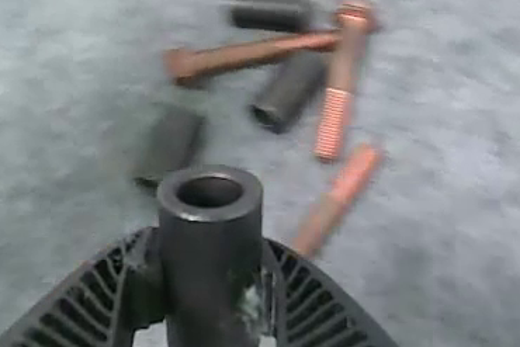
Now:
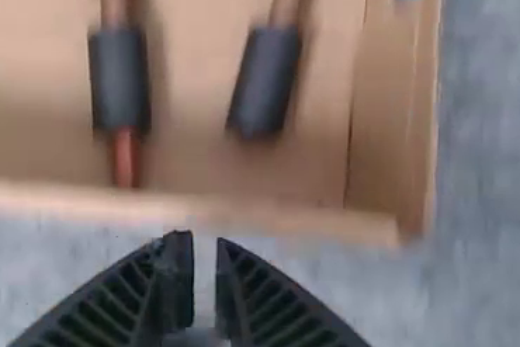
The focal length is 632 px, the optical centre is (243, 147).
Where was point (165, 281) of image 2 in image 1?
on the gripper
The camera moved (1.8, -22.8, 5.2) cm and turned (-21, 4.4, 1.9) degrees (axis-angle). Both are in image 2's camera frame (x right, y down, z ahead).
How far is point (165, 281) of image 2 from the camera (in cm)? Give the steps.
In image 1: it moves with the camera, so can't triangulate
Depth ≈ 11.6 cm
